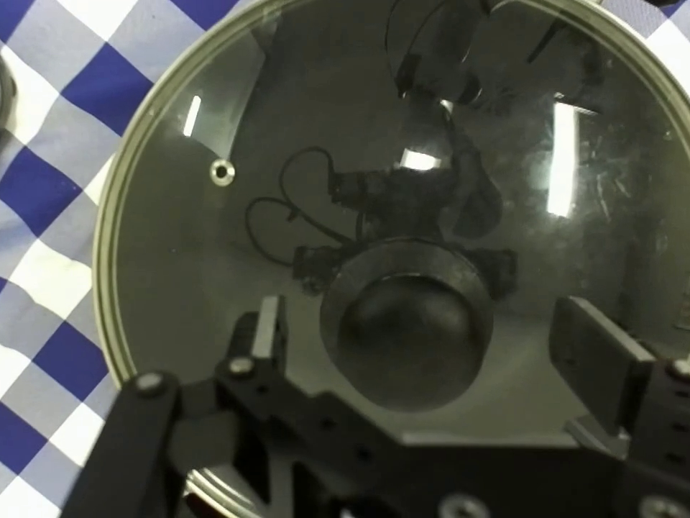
Which of these is closer to the viewer: the knob seen at x=411, y=338 or the spot at pixel x=159, y=305?
knob seen at x=411, y=338
Taking the spot at pixel x=669, y=365 as the closer one, how much farther is the spot at pixel x=131, y=115 in metres? Number only.
0.175
I need to know which of the spot at pixel x=79, y=452 and the spot at pixel x=609, y=487 is farther from the camera.
spot at pixel x=79, y=452
What's the camera-distance offset of the spot at pixel x=95, y=365 beyond the spot at pixel x=415, y=456 in metres? Number only.
0.251
If you measured straight from the knob seen at x=411, y=338 to the spot at pixel x=159, y=305 with a ruler, what would you get in metres? Number only.
0.109
